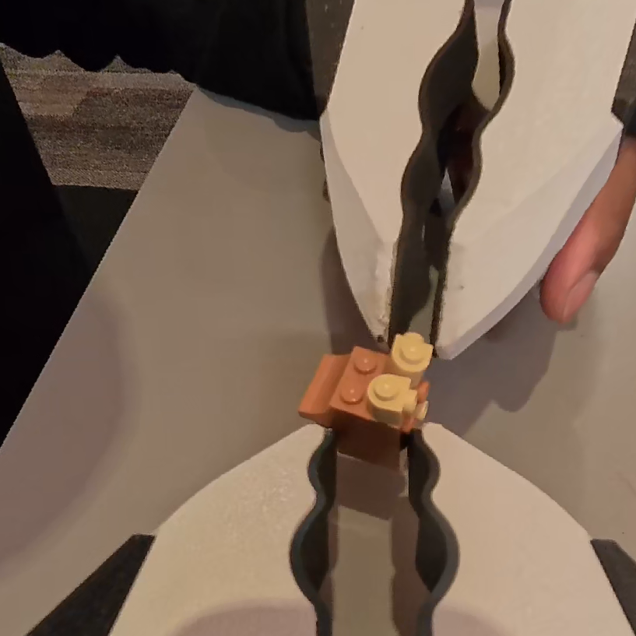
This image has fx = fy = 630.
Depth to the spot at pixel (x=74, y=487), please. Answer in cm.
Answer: 20.1
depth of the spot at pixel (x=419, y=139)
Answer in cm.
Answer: 14.3
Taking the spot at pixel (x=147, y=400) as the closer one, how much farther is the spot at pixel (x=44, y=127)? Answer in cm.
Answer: 184.7
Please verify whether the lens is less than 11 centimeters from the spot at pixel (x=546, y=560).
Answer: Yes
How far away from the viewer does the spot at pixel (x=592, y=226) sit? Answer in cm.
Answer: 15.4
